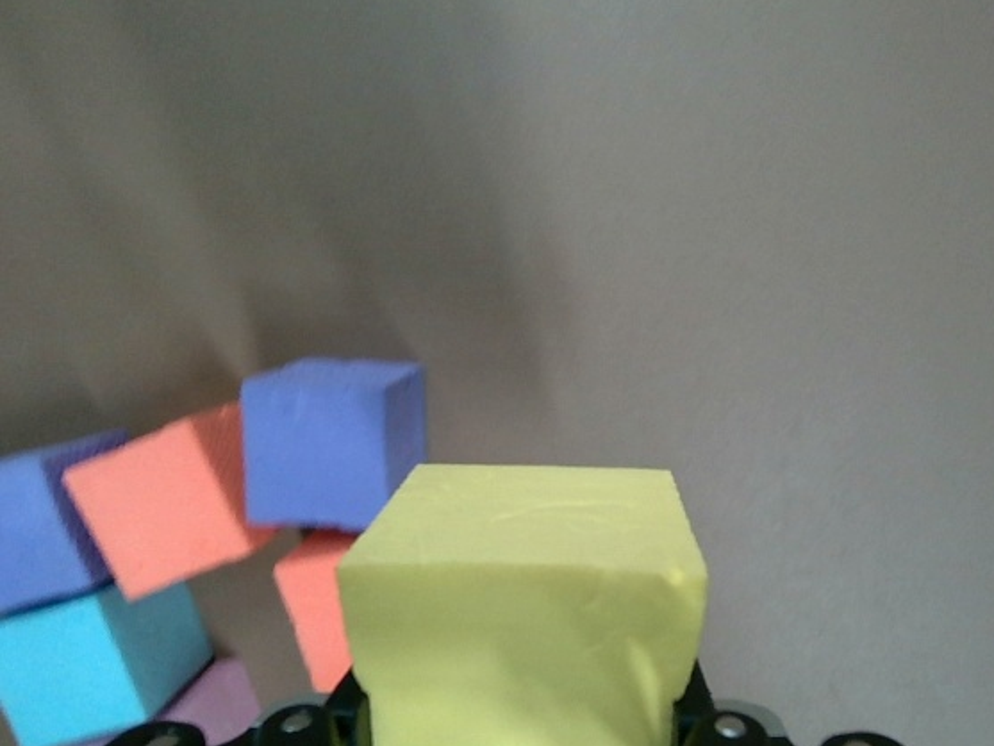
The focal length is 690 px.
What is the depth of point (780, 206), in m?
0.300
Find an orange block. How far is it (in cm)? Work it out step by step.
Location: (161, 502)
Edge pixels: (93, 534), (243, 476)
Size in the image = sqrt((243 - 93)^2 + (534 - 476)^2) = 161 px
True size ≈ 6.5 cm
Depth = focal length * true size / size in the image = 690 * 6.5 / 161 = 27.9 cm
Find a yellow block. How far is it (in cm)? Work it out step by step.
Location: (525, 602)
Edge pixels: (352, 653), (696, 653)
Size in the image = 696 - 352 = 344 px
True size ≈ 6.2 cm
Depth = focal length * true size / size in the image = 690 * 6.2 / 344 = 12.4 cm
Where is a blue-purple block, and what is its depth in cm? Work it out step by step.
Location: (331, 427)
Edge pixels: (245, 445), (425, 445)
Size in the image = 425 - 245 = 180 px
True size ≈ 7.5 cm
Depth = focal length * true size / size in the image = 690 * 7.5 / 180 = 28.8 cm
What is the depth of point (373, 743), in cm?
13.0
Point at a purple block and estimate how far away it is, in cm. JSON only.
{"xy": [220, 704], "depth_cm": 33.5}
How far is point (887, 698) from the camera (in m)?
0.345
